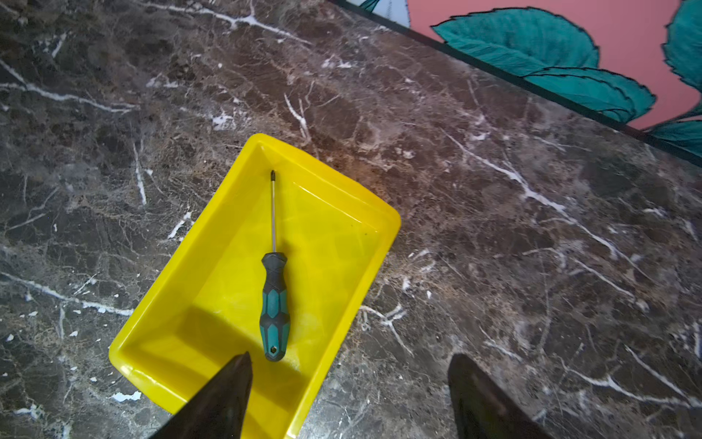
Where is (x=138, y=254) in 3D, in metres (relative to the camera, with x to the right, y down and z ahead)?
(-0.259, 0.034, 0.304)

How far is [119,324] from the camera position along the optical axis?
0.288 meters

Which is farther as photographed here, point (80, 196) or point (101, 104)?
point (101, 104)

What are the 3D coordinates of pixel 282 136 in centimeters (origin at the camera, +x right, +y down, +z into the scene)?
(-9.0, -11.5, 34.1)

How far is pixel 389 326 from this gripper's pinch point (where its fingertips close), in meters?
0.220

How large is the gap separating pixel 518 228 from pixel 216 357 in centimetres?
40.3

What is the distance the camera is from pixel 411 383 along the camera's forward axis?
0.287m

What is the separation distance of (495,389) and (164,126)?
1.419 ft

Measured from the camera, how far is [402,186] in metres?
0.333

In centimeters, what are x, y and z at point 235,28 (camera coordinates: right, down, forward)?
(-16.9, -27.7, 37.1)

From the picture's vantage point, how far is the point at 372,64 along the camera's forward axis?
0.368 metres

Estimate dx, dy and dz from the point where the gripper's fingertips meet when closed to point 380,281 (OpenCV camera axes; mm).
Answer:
(41, 16, 214)

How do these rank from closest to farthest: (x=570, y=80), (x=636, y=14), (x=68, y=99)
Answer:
(x=636, y=14) → (x=68, y=99) → (x=570, y=80)

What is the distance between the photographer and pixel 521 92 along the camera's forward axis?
0.366 m

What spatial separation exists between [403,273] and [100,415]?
37.1 cm

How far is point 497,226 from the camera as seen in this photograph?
12.88 inches

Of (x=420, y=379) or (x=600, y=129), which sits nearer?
(x=420, y=379)

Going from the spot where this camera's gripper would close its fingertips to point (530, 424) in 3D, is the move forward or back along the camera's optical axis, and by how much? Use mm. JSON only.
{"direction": "back", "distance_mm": 33}

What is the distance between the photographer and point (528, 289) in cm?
31.3

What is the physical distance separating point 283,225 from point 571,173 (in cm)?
40.2

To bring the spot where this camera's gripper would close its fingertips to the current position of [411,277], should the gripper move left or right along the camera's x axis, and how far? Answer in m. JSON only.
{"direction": "right", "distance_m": 0.080}

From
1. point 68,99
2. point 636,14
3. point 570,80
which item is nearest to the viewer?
point 636,14

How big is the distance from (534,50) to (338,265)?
1.338 feet

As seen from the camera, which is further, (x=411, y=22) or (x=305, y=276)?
(x=411, y=22)

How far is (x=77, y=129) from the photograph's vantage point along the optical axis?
0.332 meters

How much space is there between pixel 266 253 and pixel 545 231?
0.361 meters

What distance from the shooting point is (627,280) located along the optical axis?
319mm
